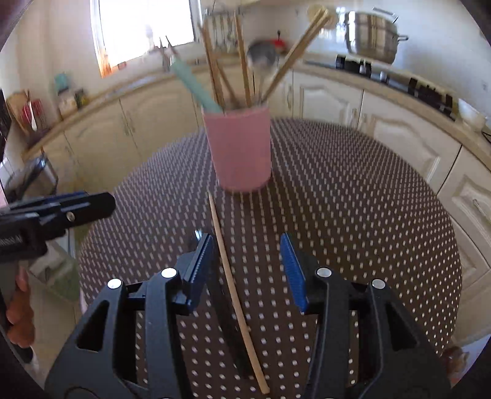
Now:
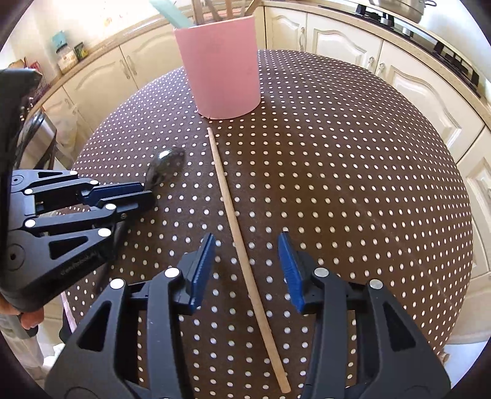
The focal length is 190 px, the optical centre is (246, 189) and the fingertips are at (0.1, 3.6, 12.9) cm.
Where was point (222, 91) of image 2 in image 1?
[244, 170]
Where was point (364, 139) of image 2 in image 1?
[357, 197]
